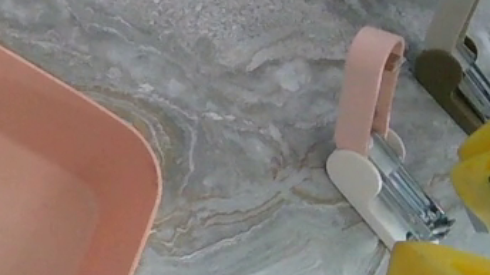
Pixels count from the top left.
the salmon-pink tray at (114,148) lateral side: Left
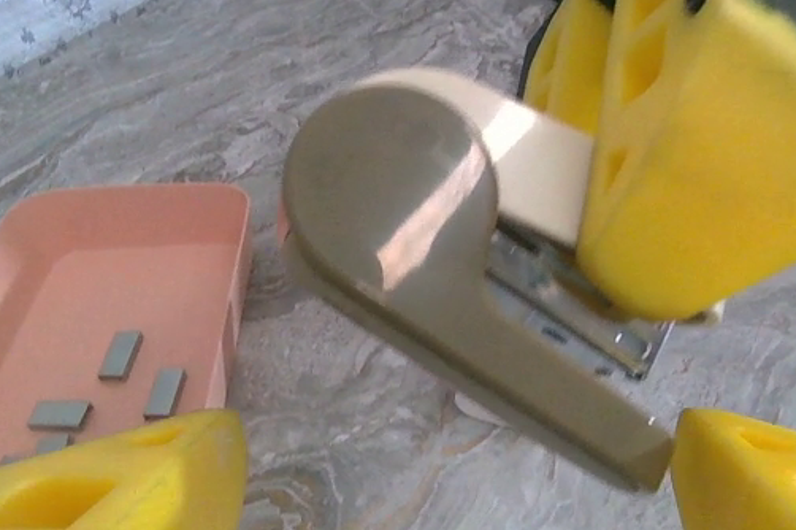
the staples at (119,356) lateral side: Left
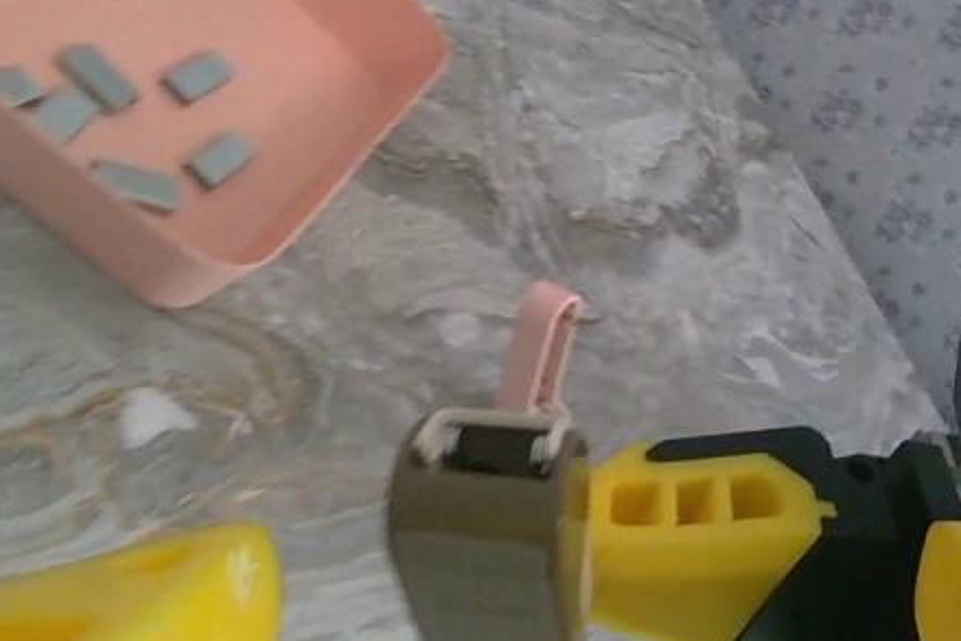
the staples at (141,182) lateral side: Left
